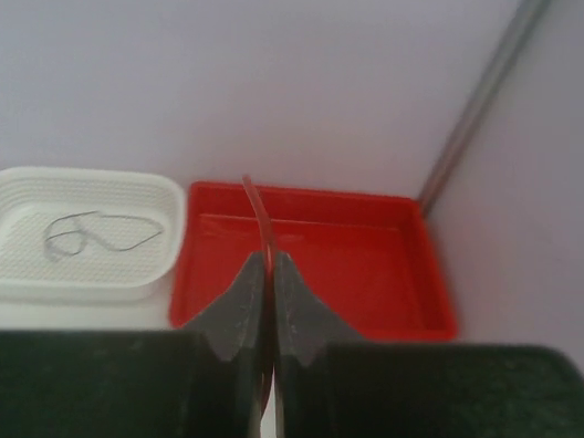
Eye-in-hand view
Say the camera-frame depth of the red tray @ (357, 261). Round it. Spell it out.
Eighty-two centimetres.
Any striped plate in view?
Nope.
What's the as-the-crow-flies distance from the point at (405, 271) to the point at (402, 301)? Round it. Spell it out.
Seven centimetres.
